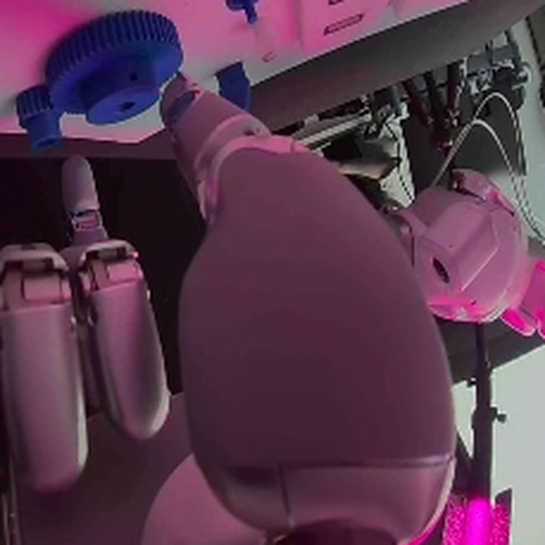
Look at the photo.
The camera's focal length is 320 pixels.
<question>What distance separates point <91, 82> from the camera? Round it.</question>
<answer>0.10m</answer>
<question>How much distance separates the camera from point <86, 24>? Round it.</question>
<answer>0.08m</answer>
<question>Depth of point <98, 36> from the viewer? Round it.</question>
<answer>0.09m</answer>
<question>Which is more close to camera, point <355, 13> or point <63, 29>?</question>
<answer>point <63, 29></answer>
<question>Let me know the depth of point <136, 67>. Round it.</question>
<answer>0.11m</answer>
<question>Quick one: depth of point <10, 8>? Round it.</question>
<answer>0.06m</answer>
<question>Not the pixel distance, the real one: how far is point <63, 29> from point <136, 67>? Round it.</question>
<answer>0.03m</answer>
